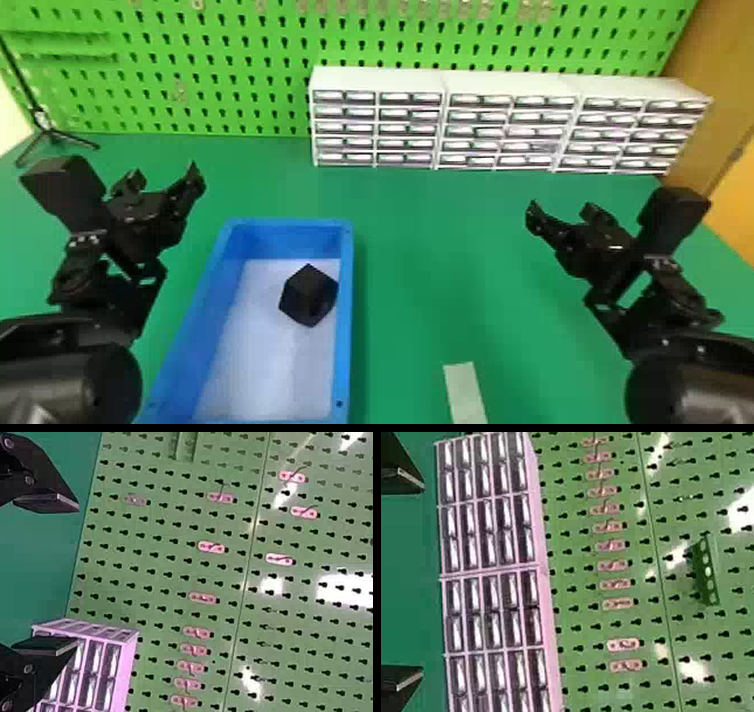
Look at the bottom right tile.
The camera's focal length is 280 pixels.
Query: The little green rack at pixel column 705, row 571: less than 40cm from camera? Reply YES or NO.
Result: NO
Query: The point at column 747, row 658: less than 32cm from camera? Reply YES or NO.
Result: NO
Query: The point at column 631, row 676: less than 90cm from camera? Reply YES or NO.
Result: YES
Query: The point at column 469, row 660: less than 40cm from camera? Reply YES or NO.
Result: NO
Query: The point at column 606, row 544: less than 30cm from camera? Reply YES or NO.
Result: NO
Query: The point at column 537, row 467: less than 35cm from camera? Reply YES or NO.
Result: NO
